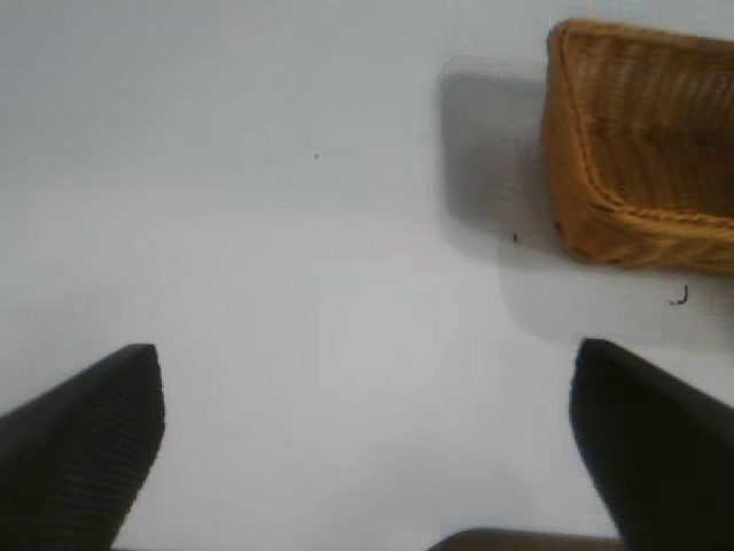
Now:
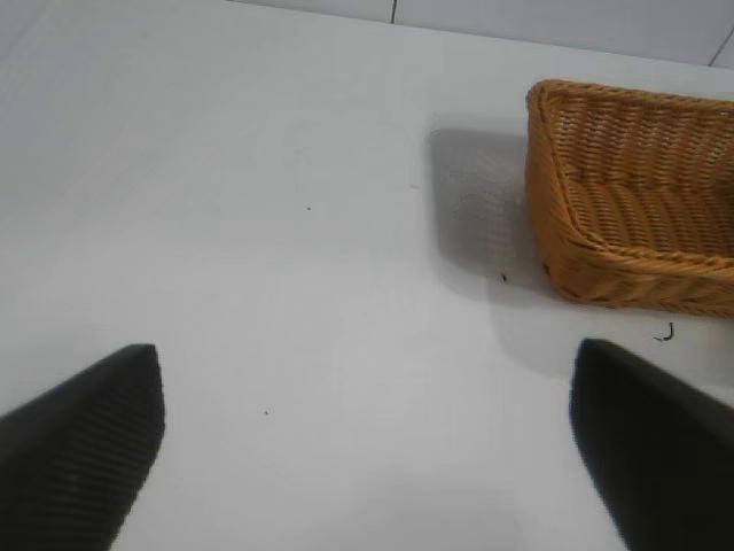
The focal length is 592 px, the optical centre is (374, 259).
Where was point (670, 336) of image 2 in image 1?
[684, 300]
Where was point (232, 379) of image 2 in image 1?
[232, 342]
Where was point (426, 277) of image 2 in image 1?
[433, 235]
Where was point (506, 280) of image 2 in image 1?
[517, 240]
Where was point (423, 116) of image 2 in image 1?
[433, 59]
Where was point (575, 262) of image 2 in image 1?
[591, 224]
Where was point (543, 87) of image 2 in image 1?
[565, 28]
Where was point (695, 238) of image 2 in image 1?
[717, 195]
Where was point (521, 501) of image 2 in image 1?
[525, 468]
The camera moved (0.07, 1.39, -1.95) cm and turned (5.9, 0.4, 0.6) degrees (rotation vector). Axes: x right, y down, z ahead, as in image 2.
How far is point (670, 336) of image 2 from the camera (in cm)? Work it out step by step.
In image 1: (684, 300)
Lens distortion: small
With the camera's turn undone = (684, 300) rotated by (-5.9, -0.4, -0.6) degrees = (683, 358)
Shift in y = 358 − 336 = 22 px
Pixels from centre = 358 − 259 = 99 px
Depth = (focal length × move down − pixels from centre × move ahead) ÷ shift = (592 × 1.39 − 99 × (-1.95)) ÷ 22 = (822.88 − (-193.05)) ÷ 22 = 1015.93 ÷ 22 = 46.2 cm
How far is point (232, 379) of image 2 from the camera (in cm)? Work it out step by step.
In image 1: (232, 342)
Lens distortion: small
With the camera's turn undone = (232, 342) rotated by (-5.9, -0.4, -0.6) degrees = (226, 407)
Shift in y = 407 − 379 = 28 px
Pixels from centre = 407 − 259 = 148 px
Depth = (focal length × move down − pixels from centre × move ahead) ÷ shift = (592 × 1.39 − 148 × (-1.95)) ÷ 28 = (822.88 − (-288.6)) ÷ 28 = 1111.48 ÷ 28 = 39.7 cm
